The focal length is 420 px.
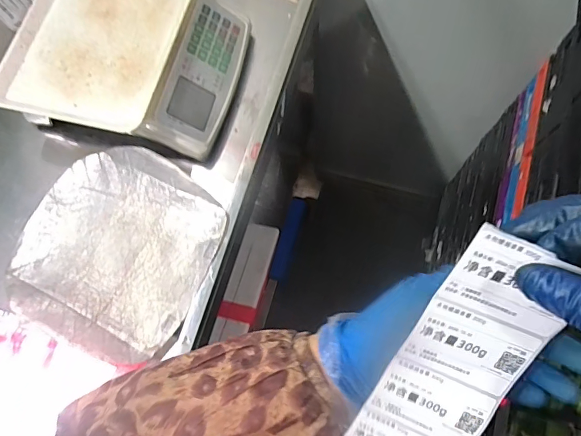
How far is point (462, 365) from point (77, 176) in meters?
0.557

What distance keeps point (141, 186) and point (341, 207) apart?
0.856 metres

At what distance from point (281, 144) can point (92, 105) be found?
0.688 metres

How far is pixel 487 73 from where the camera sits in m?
0.946

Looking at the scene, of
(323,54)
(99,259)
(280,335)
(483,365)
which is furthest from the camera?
(323,54)

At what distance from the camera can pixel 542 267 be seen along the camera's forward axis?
183 mm

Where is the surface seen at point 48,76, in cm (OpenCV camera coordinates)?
(-30.8, -17.8, 54.9)

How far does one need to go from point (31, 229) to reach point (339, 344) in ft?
1.632

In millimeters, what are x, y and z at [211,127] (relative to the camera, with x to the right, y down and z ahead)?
(-109, -121, 585)

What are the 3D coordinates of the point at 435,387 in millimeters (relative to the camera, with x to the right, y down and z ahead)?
(79, 94, 224)

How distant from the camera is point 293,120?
120.4 cm

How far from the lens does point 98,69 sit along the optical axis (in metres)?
0.554

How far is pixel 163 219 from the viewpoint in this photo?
55.7cm

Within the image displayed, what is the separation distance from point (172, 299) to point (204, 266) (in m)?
0.057

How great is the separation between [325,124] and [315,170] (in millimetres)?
139

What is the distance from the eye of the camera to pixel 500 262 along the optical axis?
0.632 ft

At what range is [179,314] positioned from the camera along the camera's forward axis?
50.9cm

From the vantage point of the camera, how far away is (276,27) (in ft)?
2.207

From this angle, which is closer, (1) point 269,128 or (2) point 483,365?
(2) point 483,365

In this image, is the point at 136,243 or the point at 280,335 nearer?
the point at 280,335

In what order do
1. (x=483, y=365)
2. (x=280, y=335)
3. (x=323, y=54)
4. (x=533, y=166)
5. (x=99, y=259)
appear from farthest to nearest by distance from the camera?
1. (x=323, y=54)
2. (x=533, y=166)
3. (x=99, y=259)
4. (x=280, y=335)
5. (x=483, y=365)

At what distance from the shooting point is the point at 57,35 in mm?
576

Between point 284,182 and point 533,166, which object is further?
point 284,182
